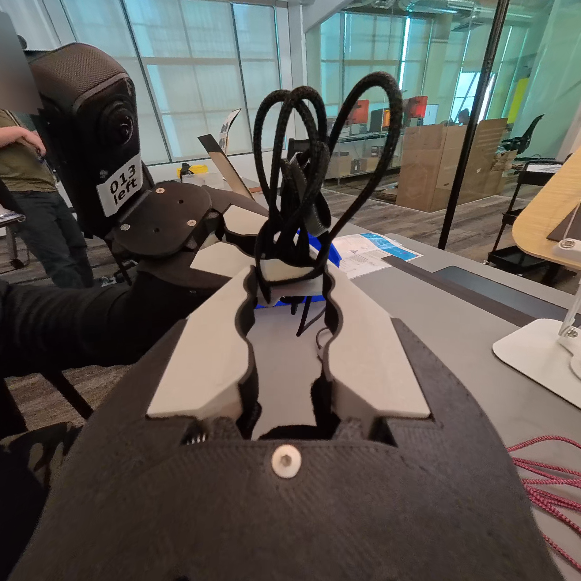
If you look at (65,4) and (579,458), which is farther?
(65,4)

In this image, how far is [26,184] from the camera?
1.337 metres

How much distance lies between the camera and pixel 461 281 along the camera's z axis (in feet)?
1.868

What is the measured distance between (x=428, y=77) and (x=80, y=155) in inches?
271.54

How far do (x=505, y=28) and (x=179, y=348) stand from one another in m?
6.677

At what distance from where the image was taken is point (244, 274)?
0.393 feet

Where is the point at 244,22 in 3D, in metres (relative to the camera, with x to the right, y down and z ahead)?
(-0.733, -4.279, 3.953)

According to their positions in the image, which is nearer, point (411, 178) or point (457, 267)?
point (457, 267)

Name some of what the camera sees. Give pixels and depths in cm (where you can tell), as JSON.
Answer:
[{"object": "printed leaflet", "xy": [371, 250], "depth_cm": 74.8}, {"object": "person", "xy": [28, 187], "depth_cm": 134.3}, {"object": "red-and-white braided cable", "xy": [549, 501]}]

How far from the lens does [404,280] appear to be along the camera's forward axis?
59.4 cm

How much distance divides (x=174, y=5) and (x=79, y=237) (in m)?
4.144

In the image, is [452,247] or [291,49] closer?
[452,247]

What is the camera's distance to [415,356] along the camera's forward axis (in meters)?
0.078

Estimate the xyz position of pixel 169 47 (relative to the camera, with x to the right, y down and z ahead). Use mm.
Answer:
(-1819, -3653, 3717)

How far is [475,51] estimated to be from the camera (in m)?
4.263

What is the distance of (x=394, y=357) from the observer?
0.254 ft

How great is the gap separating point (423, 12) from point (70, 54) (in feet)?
23.000

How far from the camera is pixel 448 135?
272.1 centimetres
